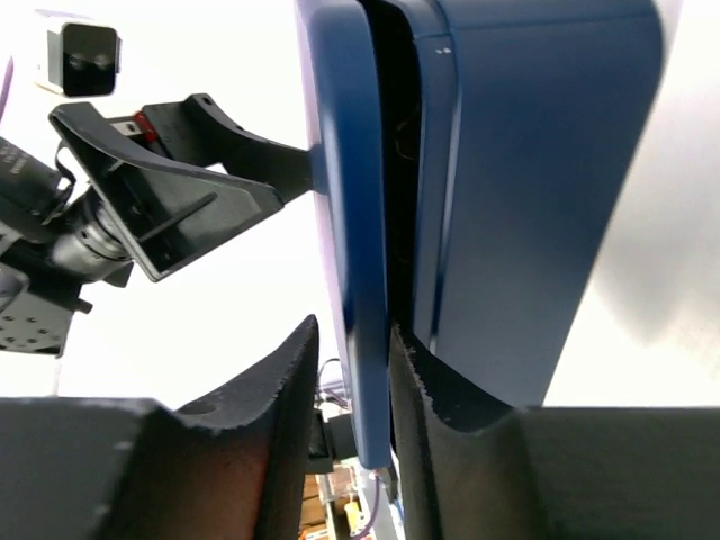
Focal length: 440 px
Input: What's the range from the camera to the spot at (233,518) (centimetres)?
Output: 5.7
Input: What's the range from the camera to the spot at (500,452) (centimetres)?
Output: 4.0
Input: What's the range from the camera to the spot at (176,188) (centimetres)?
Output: 23.0
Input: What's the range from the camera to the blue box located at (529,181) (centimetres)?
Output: 11.9
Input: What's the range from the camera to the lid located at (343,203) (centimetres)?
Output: 10.8
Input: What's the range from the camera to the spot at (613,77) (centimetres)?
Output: 10.5
